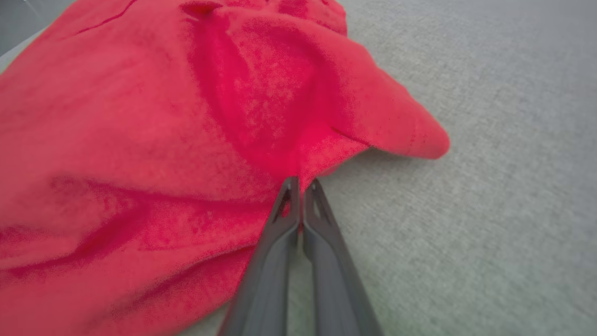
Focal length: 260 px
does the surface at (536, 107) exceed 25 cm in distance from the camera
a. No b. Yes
a
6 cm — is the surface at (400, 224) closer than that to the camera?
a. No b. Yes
a
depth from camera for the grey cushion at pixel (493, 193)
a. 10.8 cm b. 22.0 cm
a
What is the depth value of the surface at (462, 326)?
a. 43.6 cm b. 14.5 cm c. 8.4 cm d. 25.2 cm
c
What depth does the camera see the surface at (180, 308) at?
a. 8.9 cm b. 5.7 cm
a
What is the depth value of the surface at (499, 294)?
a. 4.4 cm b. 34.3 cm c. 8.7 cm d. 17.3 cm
c
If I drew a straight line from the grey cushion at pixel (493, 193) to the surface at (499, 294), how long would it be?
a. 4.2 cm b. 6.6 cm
a
